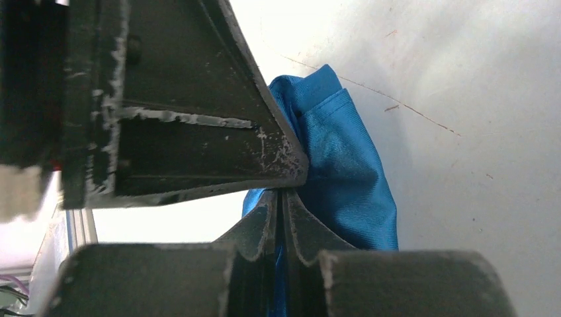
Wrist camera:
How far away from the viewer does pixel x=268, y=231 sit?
0.089m
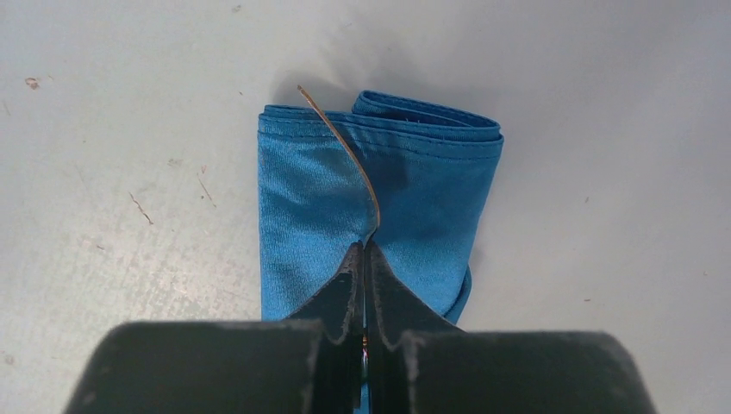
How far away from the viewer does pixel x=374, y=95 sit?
0.142m
